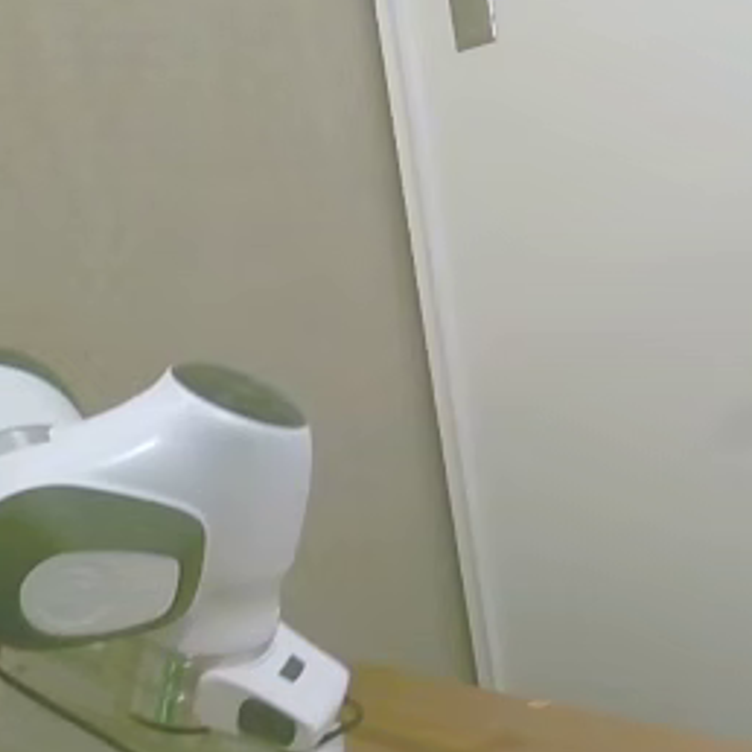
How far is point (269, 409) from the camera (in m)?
0.56
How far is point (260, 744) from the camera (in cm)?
61.6
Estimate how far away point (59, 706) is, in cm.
64.1
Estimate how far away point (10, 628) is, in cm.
50.2
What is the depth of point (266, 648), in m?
0.61
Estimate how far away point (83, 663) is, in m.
0.63
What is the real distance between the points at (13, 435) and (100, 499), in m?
0.06
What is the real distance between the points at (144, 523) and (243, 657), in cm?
11.0
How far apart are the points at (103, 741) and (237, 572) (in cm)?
15.3
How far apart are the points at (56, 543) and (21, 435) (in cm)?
6.7
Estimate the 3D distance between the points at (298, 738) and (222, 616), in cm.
7.8
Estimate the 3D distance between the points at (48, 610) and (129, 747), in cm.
16.1
